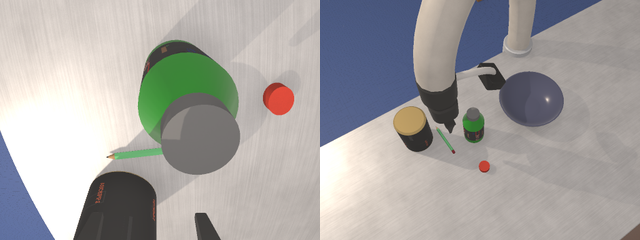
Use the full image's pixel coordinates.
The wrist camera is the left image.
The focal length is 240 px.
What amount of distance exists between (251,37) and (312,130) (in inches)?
4.77

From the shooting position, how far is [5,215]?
1.151 meters

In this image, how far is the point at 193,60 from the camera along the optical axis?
0.343 ft

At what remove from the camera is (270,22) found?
0.170m

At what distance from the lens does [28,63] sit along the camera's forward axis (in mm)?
181

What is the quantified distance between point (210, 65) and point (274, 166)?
178mm

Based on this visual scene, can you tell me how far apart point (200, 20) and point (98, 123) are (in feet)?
0.406

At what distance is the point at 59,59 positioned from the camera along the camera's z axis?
0.181 metres

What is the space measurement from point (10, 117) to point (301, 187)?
0.339 metres

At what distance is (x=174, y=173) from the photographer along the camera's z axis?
0.760 ft

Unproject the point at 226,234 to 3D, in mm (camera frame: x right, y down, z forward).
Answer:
(90, 150, 278)

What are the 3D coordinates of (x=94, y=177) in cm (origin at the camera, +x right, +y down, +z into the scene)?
(-6.8, 5.9, 23.3)

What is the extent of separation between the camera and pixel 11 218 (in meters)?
1.159

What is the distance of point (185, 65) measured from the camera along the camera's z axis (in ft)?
0.337

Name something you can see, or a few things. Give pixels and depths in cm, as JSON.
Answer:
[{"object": "cap", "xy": [278, 98], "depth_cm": 18.6}, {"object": "can", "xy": [123, 237], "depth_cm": 15.5}, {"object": "bottle", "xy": [191, 109], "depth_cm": 8.0}, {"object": "pencil", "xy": [136, 153], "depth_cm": 21.4}]
